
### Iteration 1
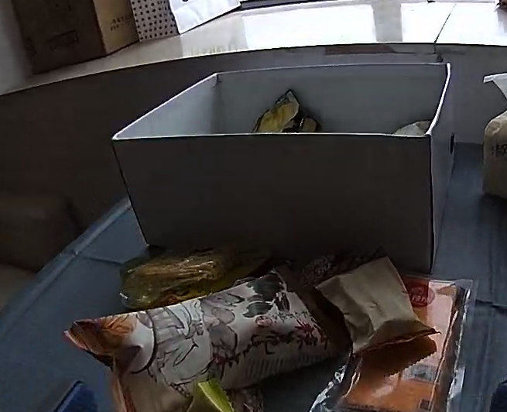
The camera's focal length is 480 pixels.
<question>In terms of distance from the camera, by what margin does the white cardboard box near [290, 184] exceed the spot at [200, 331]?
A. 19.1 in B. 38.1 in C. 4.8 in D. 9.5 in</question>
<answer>C</answer>

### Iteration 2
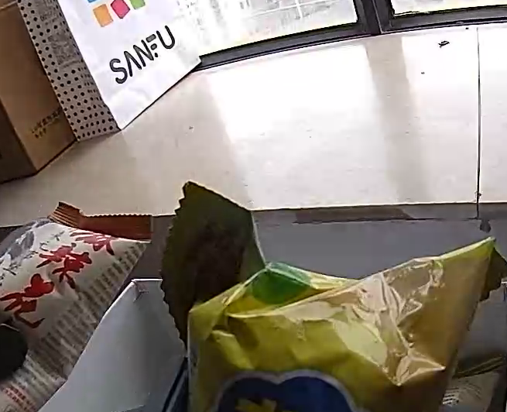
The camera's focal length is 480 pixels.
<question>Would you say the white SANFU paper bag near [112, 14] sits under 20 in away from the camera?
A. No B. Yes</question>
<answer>A</answer>
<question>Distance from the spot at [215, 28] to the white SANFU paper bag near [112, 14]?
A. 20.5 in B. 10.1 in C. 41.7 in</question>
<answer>B</answer>

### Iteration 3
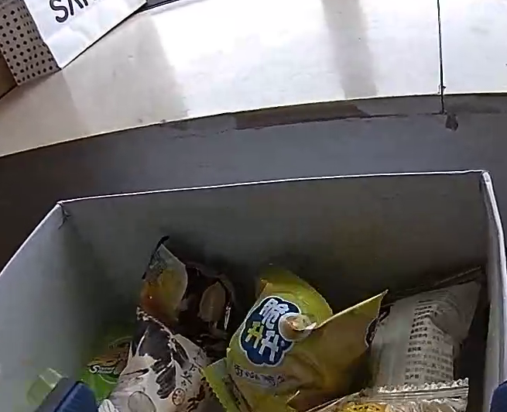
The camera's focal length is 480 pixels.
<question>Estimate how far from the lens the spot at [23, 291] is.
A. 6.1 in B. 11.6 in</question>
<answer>B</answer>
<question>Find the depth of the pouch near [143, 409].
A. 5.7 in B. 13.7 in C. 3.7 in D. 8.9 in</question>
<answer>D</answer>
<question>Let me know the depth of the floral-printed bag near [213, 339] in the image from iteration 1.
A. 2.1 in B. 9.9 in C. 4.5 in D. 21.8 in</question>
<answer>B</answer>
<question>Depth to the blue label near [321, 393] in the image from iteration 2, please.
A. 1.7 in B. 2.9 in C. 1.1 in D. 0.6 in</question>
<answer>B</answer>
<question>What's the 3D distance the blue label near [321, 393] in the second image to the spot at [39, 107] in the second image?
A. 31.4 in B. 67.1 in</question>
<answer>A</answer>
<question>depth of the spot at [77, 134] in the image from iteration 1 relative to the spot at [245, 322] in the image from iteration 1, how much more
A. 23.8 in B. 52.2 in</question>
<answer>A</answer>
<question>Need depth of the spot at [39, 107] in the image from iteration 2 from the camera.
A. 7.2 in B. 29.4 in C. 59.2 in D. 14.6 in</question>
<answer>B</answer>
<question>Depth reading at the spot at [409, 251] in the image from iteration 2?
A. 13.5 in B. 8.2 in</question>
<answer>A</answer>
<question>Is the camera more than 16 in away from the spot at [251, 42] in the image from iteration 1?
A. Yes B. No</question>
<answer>A</answer>
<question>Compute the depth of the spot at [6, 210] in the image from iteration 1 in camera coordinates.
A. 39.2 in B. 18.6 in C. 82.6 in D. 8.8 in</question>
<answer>A</answer>
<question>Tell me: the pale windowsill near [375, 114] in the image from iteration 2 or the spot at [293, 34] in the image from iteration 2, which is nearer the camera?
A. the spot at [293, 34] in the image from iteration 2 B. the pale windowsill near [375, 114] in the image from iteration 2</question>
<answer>B</answer>
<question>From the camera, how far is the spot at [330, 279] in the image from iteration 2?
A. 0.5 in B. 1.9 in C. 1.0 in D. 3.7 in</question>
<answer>D</answer>
